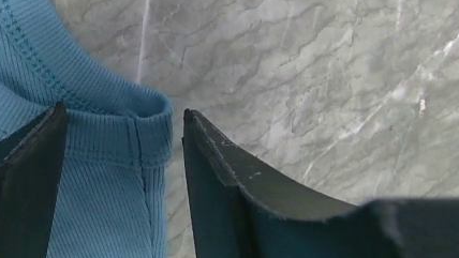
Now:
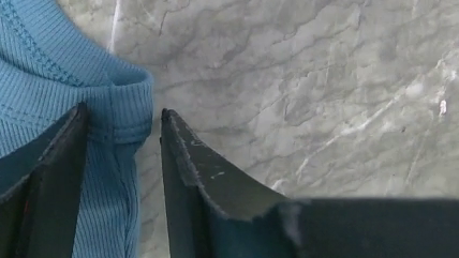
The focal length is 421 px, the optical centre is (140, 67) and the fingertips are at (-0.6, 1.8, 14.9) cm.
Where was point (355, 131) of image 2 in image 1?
[351, 134]
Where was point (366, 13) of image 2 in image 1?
[358, 30]
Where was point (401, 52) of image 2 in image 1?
[388, 62]
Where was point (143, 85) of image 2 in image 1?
[164, 112]
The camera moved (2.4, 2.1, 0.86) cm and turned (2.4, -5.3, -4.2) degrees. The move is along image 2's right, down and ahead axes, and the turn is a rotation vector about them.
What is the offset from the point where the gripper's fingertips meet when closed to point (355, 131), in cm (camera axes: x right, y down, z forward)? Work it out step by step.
Same point in image 1: (351, 134)
Lens distortion: small
With the camera's turn undone = (351, 134) rotated by (-2.4, 5.3, 4.2) degrees = (398, 174)
Parallax in x = 398 - 355 = 43 px
Pixels from centre = 398 - 140 = 258 px
Depth = (focal length * move right - pixels from centre * move ahead) / parallax = (421 * 2.4 - 258 * 0.86) / 43 = (1010.4 - 221.88) / 43 = 788.52 / 43 = 18.3 cm
Right of the camera ≈ 9.5 cm
Down from the camera ≈ 2.8 cm
Offset = (right, down, depth) - fingertips = (9.5, 2.8, 18.3) - (-0.6, 1.8, 14.9) = (10.1, 1.0, 3.4) cm
If I closed now, would that point be between the fingertips? no
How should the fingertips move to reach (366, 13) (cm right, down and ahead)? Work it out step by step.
Same point in image 1: (358, 30)
Lens distortion: small
With the camera's turn undone = (358, 30) rotated by (-2.4, 5.3, 4.2) degrees = (411, 65)
Parallax in y = 65 - 13 = 52 px
Pixels from centre = 65 - 67 = -2 px
Depth = (focal length * move down - pixels from centre * move ahead) / parallax = (421 * 2.1 - (-2) * 0.86) / 52 = (884.1 - (-1.72)) / 52 = 885.82 / 52 = 17.0 cm
Right of the camera = (x - centre x) * depth / focal length = (366 - 140) * 17.0 / 421 = 9.1 cm
Down from the camera = (y - centre y) * depth / focal length = (13 - 67) * 17.0 / 421 = -2.2 cm
Offset = (right, down, depth) - fingertips = (9.1, -2.2, 17.0) - (-0.6, 1.8, 14.9) = (9.7, -4.0, 2.1) cm
If I closed now, would that point be between the fingertips? no
